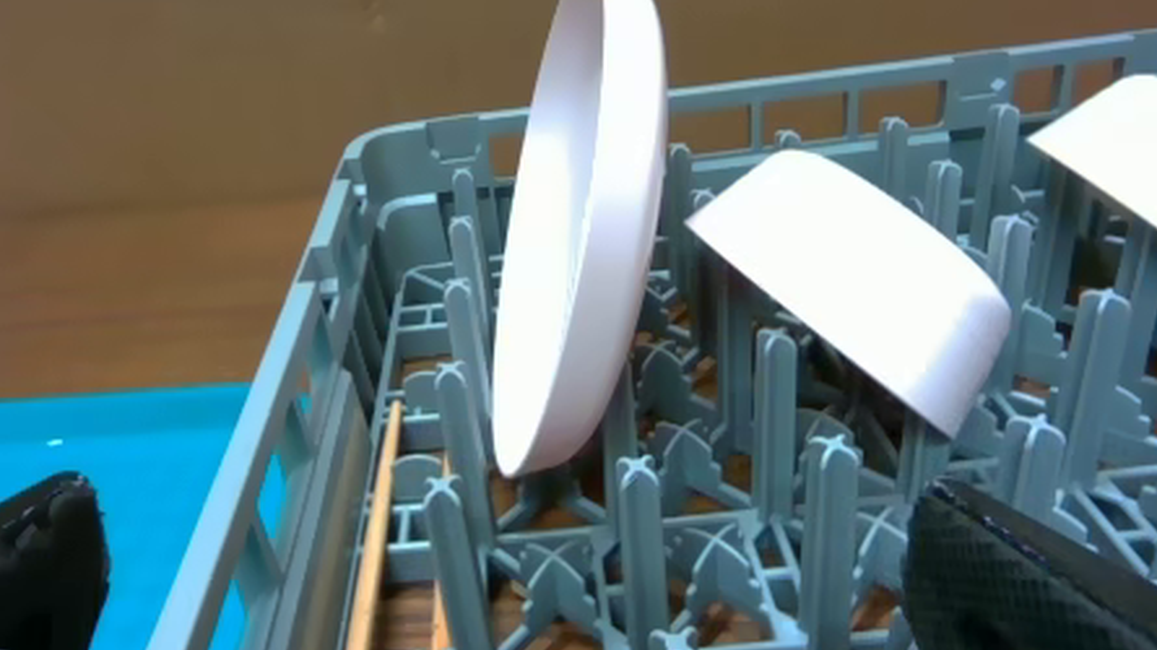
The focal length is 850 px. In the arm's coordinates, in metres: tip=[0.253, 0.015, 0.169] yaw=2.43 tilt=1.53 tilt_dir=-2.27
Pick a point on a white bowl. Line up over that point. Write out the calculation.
White bowl: pixel (604, 126)
Going straight down, the gripper lands: below the image
Gap right in the image ≈ 0.025 m
Gap up in the image ≈ 0.138 m
Image right, in the arm's axes = (cos(yaw), sin(yaw)) = (cos(2.43), sin(2.43)) = (-0.757, 0.653)
Image up, in the arm's axes = (-sin(yaw), cos(yaw)) = (-0.653, -0.757)
Move = gap right × image right + gap up × image up = 0.025 × (-0.757, 0.653) + 0.138 × (-0.653, -0.757) = (-0.109, -0.088) m
Goal = tip + move = (0.253, 0.015) + (-0.109, -0.088) = (0.144, -0.073) m
Distance to move = √((-0.109)² + (-0.088)²) = 0.140 m
Already lined up (within 0.02 m)? 0.140 ≥ 0.02, so no
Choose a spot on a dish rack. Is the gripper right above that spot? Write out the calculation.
Dish rack: pixel (731, 518)
Going straight down, the gripper lands: below the image
Gap right in the image ≈ 0.061 m
Gap up in the image ≈ 0.153 m
Image right, in the arm's axes = (cos(yaw), sin(yaw)) = (cos(2.43), sin(2.43)) = (-0.757, 0.653)
Image up, in the arm's axes = (-sin(yaw), cos(yaw)) = (-0.653, -0.757)
Move = gap right × image right + gap up × image up = 0.061 × (-0.757, 0.653) + 0.153 × (-0.653, -0.757) = (-0.146, -0.076) m
Goal = tip + move = (0.253, 0.015) + (-0.146, -0.076) = (0.107, -0.061) m
Distance to move = √((-0.146)² + (-0.076)²) = 0.165 m
Lined up (within 0.02 m)? 0.165 ≥ 0.02, so no
